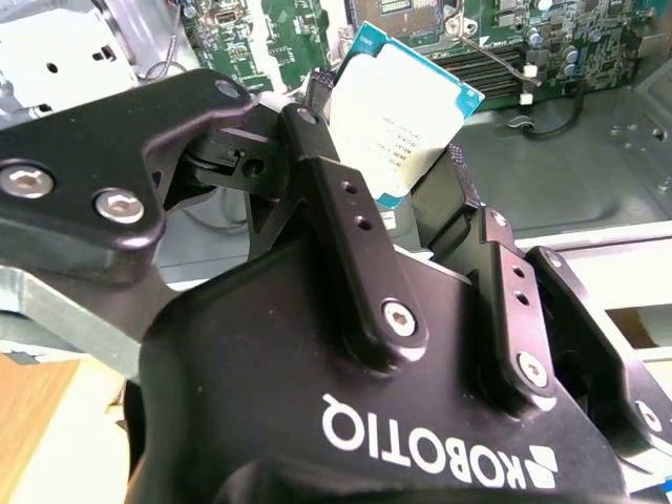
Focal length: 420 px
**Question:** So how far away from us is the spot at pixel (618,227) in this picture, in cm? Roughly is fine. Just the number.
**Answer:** 21

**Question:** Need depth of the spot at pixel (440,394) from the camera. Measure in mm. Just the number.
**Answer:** 62

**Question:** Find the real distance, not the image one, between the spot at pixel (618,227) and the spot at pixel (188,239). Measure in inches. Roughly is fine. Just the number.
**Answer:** 10

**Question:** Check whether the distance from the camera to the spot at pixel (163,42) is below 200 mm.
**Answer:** no

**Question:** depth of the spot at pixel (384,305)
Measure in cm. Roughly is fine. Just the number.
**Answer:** 6

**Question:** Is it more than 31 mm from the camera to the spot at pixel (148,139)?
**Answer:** yes

